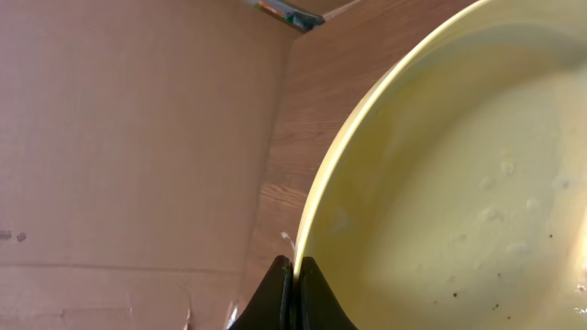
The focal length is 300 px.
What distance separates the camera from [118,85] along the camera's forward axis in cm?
58.3

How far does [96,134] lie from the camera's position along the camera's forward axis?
1.862 ft

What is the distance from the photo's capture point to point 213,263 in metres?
0.696

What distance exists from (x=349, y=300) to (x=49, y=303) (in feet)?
2.168

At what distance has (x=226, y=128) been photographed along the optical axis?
699 millimetres

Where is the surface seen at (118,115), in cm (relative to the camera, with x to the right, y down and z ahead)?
(-34.8, -9.9, 58.6)

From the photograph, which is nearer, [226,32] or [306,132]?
[306,132]

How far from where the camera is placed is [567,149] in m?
0.142

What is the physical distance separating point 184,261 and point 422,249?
0.638 metres

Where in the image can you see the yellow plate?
(459,183)

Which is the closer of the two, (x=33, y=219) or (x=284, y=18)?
(x=33, y=219)

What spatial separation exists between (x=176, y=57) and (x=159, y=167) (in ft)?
0.785

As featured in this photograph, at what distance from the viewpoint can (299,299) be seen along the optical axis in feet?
0.252

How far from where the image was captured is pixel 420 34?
0.425 metres

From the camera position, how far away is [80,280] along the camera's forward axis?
1.843 feet

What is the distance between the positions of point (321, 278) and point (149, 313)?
2.274 ft

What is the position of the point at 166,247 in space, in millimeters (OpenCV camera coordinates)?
(-277, 175, 641)

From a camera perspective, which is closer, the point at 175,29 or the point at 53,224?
the point at 53,224
